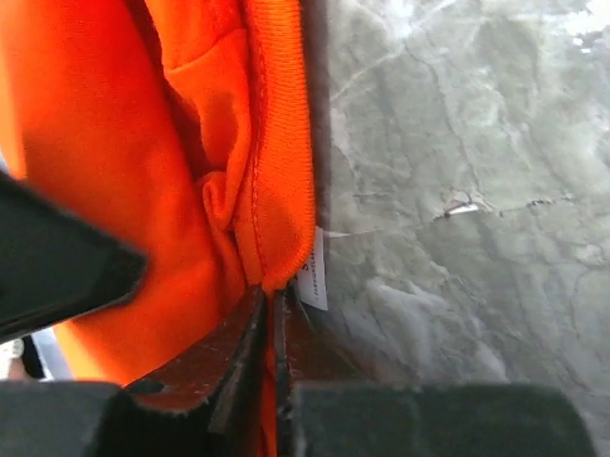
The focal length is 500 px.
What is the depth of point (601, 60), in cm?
6.8
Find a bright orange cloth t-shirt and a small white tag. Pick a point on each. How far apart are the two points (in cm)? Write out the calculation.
Bright orange cloth t-shirt: pixel (137, 62), depth ≈ 13.0 cm
Small white tag: pixel (311, 285), depth ≈ 14.0 cm
Difference across the image ≈ 7.6 cm
Depth difference = 14.0 - 13.0 = 1.0 cm
Straight-line distance = √(difference across the image² + depth difference²) = √(7.6² + 1.0²) = 7.7 cm
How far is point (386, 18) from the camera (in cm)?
9.3
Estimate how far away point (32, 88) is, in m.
0.12
